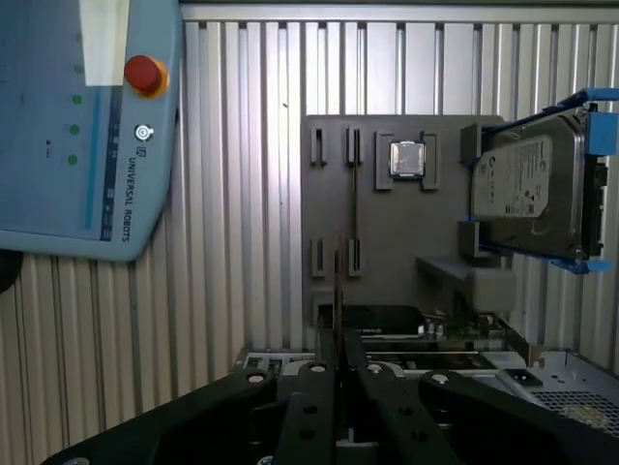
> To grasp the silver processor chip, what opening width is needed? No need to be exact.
approximately 3 cm
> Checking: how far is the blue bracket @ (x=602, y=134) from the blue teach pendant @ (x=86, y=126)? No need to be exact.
approximately 41 cm
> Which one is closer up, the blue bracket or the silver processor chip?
the blue bracket
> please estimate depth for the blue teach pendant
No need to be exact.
approximately 35 cm
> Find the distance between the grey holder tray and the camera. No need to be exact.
approximately 39 cm
